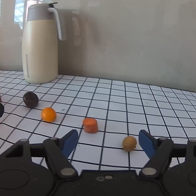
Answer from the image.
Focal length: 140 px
(1) The spot at pixel [20, 40] and the grid tablecloth at pixel [168, 107]: which one is nearer to the camera?
Solution: The grid tablecloth at pixel [168, 107] is nearer the lens.
(2) Which is nearer to the camera, would you say: the spot at pixel [46, 98] or the spot at pixel [5, 72]?
Solution: The closer one is the spot at pixel [46, 98].
(3) Range to the spot at pixel [161, 3]?
Solution: I'd say 38.4 centimetres.
(4) Tell me if the yellowish fruit at pixel [129, 143] is nearer to the camera than 10 centimetres.
Solution: no
(5) distance camera the spot at pixel [98, 132]
Solution: Roughly 27.0 centimetres.
(6) Estimate how far from the lens the spot at pixel [170, 147] is.
Solution: 7.6 centimetres from the camera.
(7) In the actual world, the yellowish fruit at pixel [129, 143] is how far from the grid tablecloth at pixel [168, 107]?
Solution: Straight line: 21.9 centimetres.
